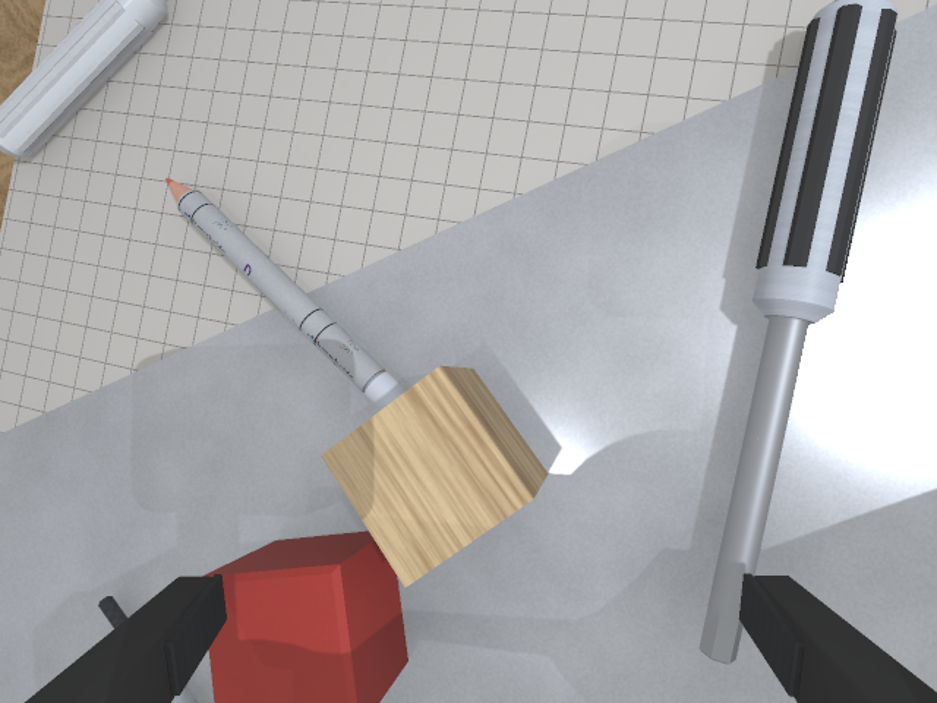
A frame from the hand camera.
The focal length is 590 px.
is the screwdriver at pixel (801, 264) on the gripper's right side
yes
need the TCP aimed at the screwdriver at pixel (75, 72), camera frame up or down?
Go up to aim at the screwdriver at pixel (75, 72).
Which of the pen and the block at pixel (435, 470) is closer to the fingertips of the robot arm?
The block is nearest.
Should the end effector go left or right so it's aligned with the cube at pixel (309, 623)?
Looks like left.
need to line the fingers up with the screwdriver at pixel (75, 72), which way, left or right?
I'm going with left.
